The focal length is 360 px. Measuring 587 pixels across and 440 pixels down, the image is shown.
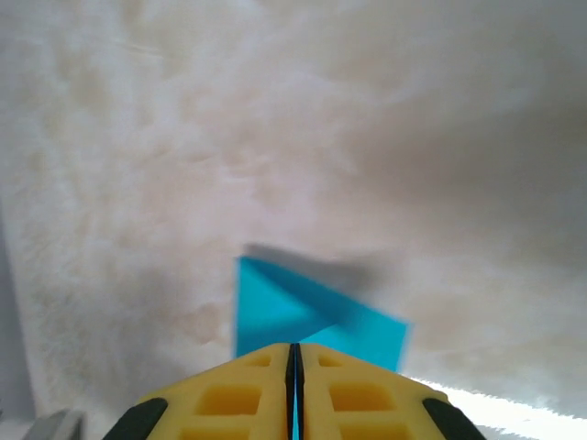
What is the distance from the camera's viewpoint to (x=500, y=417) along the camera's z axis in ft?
0.401

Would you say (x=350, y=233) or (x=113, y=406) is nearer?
(x=350, y=233)

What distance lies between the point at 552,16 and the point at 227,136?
0.143 meters

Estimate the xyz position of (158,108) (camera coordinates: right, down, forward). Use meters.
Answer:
(-0.088, -0.075, 0.234)

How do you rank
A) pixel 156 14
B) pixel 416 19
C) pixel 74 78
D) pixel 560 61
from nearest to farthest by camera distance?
pixel 560 61, pixel 416 19, pixel 156 14, pixel 74 78

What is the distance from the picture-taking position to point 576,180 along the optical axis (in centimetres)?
10.1

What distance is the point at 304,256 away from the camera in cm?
17.0

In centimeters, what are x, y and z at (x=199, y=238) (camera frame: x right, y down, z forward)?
(-5.8, 0.9, 22.2)

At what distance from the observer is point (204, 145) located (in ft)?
0.681

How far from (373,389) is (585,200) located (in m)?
0.083

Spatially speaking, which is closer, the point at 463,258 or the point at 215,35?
the point at 463,258

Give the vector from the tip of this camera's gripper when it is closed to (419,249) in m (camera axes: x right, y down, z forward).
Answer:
(0.046, -0.026, 0.040)

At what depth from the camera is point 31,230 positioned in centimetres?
46.4

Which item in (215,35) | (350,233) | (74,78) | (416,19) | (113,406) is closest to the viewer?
(416,19)

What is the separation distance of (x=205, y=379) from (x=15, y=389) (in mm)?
735

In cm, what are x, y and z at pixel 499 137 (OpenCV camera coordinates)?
(6.5, -2.7, 11.2)

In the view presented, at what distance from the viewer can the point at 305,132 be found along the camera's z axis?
0.525ft

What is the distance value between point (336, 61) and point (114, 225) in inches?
9.32

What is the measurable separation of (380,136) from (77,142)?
0.303 meters

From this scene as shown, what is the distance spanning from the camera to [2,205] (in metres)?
0.549

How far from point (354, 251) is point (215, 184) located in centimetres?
9.5

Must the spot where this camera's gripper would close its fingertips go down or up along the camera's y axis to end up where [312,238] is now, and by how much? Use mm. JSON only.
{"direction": "up", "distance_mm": 29}

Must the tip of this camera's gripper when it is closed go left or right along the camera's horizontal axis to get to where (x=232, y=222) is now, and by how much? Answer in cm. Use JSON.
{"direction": "left", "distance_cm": 3.4}

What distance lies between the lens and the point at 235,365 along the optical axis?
0.252 feet

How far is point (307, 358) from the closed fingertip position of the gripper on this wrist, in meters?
0.015

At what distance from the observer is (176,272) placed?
245mm

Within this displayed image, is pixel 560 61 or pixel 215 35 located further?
pixel 215 35
